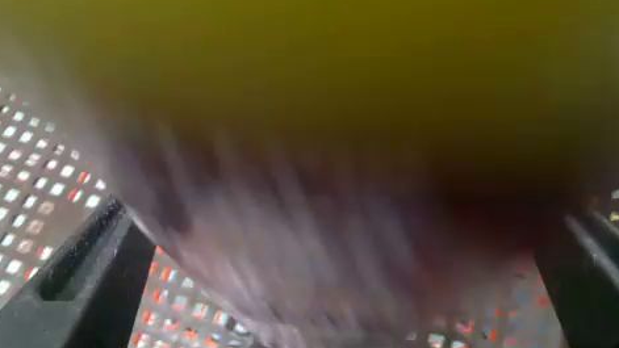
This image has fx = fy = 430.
Q1. Between pixel (x=500, y=338) and pixel (x=51, y=212), how far is it? Answer in inches.
A1. 9.3

Q2. How far from the camera would you say pixel (x=502, y=340) is? Answer in inches.
A2. 7.7

Q3. Does the gap between the lens and pixel (x=500, y=338) exceed 20in? Answer yes or no.
A3. no

Q4. depth of pixel (x=51, y=212)
Answer in inches.
A4. 9.0

Q5. Please report the distance between the lens and pixel (x=552, y=343). Answer in inches.
A5. 7.6

Q6. What is the direct line distance between pixel (x=502, y=340) and pixel (x=552, y=343)? Answer in inches.
A6. 0.9

